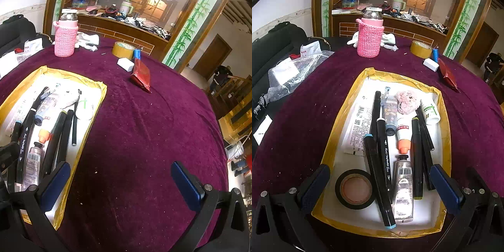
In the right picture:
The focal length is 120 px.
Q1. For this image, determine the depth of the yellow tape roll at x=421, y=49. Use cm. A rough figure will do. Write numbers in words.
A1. forty-one centimetres

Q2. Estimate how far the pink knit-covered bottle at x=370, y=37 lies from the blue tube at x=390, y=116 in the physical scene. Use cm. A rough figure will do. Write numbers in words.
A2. twenty-six centimetres

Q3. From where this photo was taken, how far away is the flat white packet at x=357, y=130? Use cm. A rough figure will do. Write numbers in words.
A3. twenty centimetres

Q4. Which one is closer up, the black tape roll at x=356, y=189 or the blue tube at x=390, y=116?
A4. the black tape roll

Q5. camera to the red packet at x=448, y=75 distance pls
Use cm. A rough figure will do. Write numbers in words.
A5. thirty-two centimetres

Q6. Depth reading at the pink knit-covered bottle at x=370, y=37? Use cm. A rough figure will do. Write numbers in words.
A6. twenty-eight centimetres

